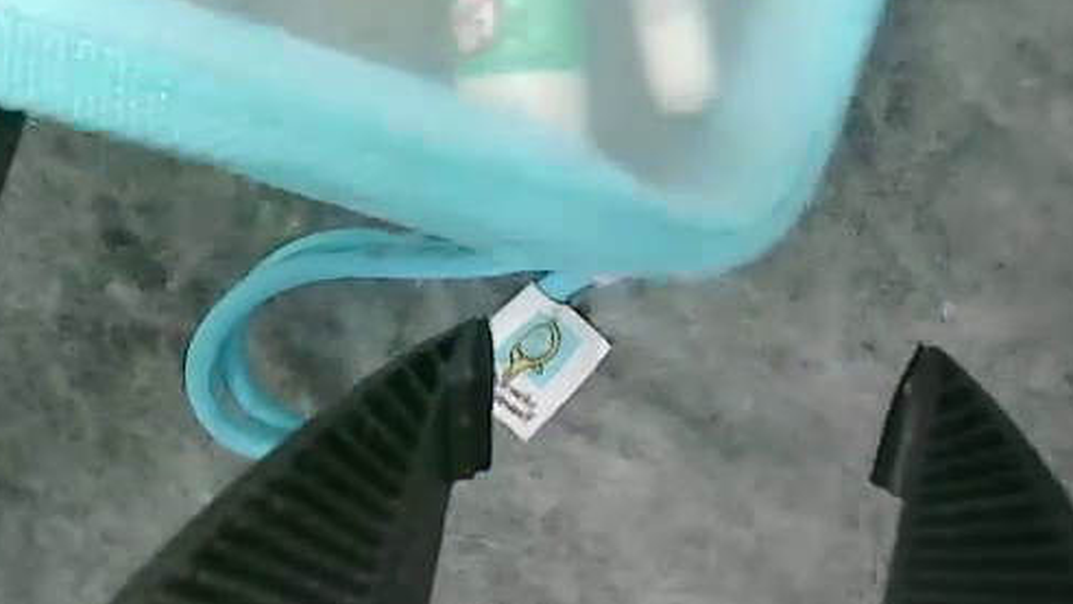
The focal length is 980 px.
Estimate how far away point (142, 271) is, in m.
0.21
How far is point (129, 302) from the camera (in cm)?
20.9
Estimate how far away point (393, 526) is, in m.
0.10
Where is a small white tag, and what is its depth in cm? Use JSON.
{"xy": [550, 347], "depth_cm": 21.5}
